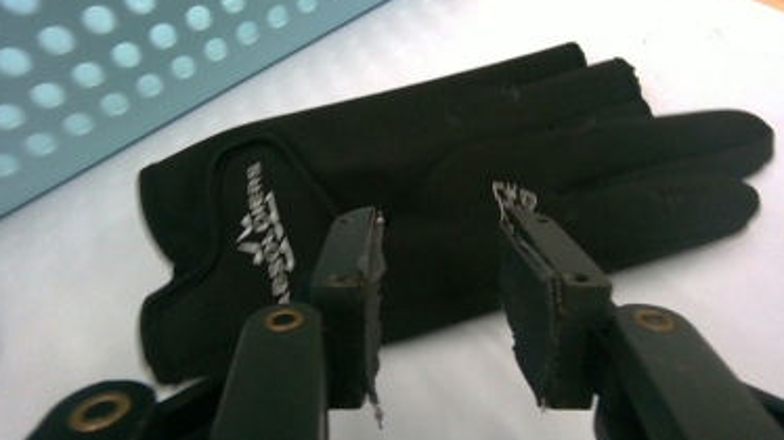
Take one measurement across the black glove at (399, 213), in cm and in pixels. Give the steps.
True span ≈ 20.7 cm
Endpoints: (176, 268), (764, 124)
Apparent span = √((764 - 176)² + (268 - 124)²) = 605 px
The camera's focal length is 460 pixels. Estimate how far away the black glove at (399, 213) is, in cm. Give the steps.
Distance = focal length × true span / apparent span = 460 × 20.7 / 605 = 15.7 cm
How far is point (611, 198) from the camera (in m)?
0.141
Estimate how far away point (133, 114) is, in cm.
18.4
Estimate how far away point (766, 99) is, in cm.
17.7
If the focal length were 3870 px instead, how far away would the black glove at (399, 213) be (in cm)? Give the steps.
Distance = focal length × true span / apparent span = 3870 × 20.7 / 605 = 132.4 cm
